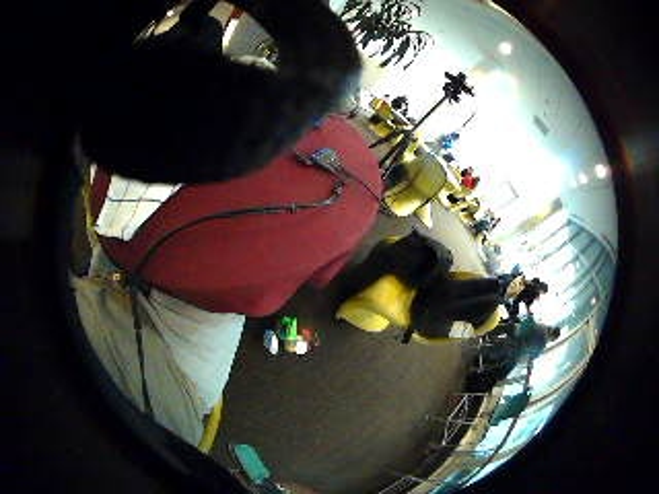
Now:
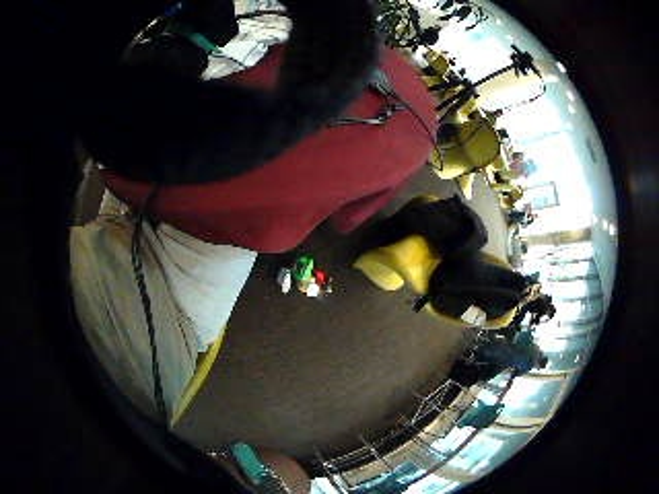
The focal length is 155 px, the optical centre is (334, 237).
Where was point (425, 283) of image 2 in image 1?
[406, 315]
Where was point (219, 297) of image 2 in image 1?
[218, 361]
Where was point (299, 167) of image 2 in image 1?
[279, 249]
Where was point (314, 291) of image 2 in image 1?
[303, 348]
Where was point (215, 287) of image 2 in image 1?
[214, 351]
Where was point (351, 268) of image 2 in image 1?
[334, 320]
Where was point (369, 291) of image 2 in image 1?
[357, 337]
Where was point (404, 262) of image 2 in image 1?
[382, 302]
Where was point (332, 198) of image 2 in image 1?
[306, 268]
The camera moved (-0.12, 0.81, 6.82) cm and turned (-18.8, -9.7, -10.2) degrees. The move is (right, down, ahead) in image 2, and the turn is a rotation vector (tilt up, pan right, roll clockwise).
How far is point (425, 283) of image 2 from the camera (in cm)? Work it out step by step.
Same point in image 1: (406, 315)
Lens distortion: too large to triangulate
Estimated depth ≈ 64.1 cm
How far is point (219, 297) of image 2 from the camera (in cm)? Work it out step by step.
Same point in image 1: (218, 361)
Lens distortion: too large to triangulate
Estimated depth ≈ 25.9 cm
